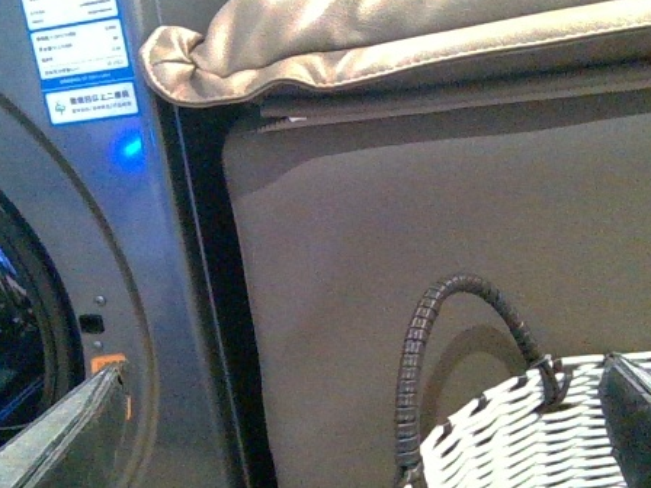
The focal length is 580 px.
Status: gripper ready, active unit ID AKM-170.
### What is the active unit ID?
AKM-170

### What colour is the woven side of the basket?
The woven side of the basket is white.

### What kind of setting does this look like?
A laundry area

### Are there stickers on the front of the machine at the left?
Yes, there are stickers near the top of its front.

### Estimate how far from the lens the white basket @ x=534, y=484 is.
About 38.8 cm.

